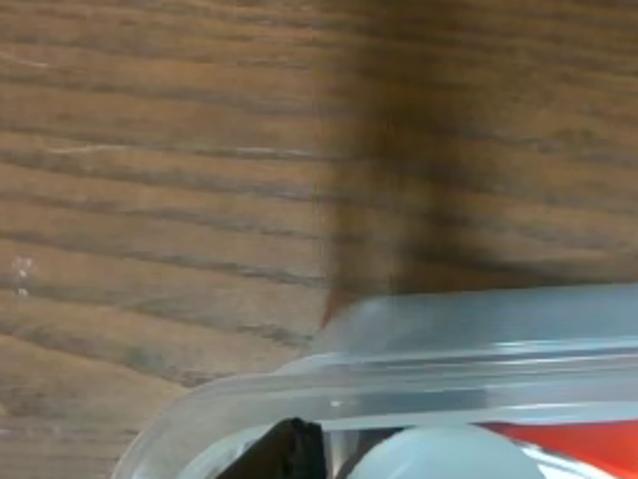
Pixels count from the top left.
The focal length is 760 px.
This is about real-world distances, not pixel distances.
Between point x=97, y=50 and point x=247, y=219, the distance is 2.2 inches.
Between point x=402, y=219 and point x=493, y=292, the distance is 1.2 inches.
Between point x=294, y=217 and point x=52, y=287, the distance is 2.5 inches.
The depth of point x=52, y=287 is 8.3 inches.
